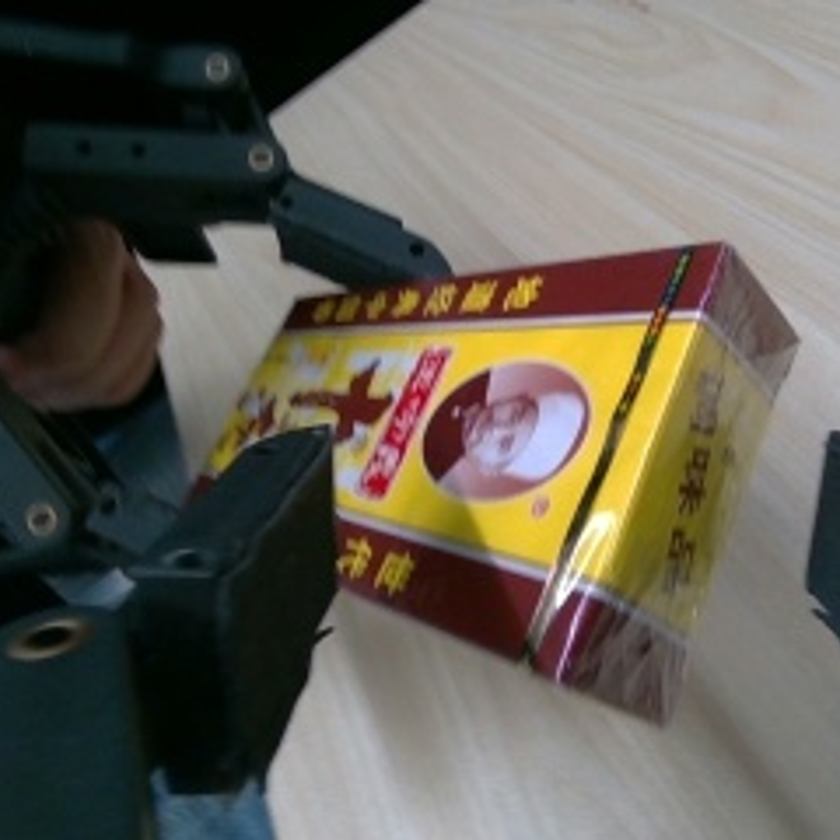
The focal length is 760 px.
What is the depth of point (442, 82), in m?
0.377
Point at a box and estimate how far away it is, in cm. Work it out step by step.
Pixel: (544, 393)
Edges: (424, 622), (572, 263)
Size in the image = √((572 - 424)² + (622 - 263)²) = 388 px
Actual size ≈ 5.9 cm
Depth = focal length · actual size / size in the image = 760 · 5.9 / 388 = 11.6 cm
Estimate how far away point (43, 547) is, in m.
0.134
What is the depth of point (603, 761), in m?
0.163
